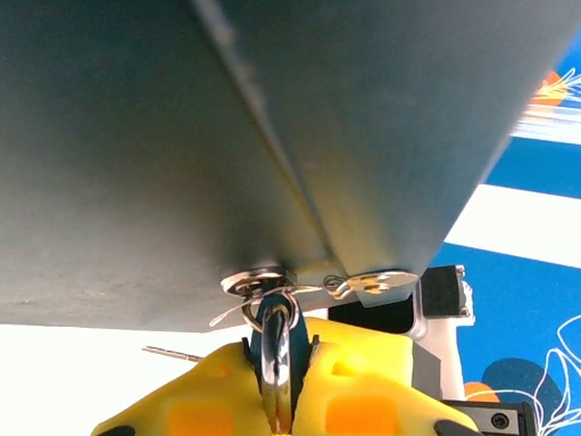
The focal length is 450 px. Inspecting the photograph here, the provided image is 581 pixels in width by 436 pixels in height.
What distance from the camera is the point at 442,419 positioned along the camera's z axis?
65 millimetres

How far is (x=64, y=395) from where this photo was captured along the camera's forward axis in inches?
6.79

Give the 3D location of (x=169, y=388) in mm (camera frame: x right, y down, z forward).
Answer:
(-20, 28, 74)

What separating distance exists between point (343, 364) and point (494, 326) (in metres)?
0.670

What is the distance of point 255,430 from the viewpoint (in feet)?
0.208

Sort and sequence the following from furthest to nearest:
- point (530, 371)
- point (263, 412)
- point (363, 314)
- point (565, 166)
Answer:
point (565, 166)
point (530, 371)
point (363, 314)
point (263, 412)

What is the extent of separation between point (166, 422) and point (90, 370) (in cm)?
14.1

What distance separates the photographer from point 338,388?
0.074 metres

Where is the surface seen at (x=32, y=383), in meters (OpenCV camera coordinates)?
(-0.091, 0.058, 0.154)

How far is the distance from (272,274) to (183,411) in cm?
3.0

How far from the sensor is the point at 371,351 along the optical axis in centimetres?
11.9

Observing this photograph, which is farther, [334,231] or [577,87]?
[577,87]

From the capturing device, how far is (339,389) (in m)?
0.074

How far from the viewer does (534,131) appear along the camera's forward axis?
29.80 inches

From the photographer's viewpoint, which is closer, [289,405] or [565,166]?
[289,405]

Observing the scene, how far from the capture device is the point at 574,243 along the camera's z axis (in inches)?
27.29

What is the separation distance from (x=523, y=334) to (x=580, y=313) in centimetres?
8.6

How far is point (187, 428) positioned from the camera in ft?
0.228

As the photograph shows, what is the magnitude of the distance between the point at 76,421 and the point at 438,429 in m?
0.172

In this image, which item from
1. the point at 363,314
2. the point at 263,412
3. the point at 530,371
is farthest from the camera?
the point at 530,371

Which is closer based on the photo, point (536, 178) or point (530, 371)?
point (530, 371)

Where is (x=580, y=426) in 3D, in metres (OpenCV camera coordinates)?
(0.387, 0.278, 0.611)

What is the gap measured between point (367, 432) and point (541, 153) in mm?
806
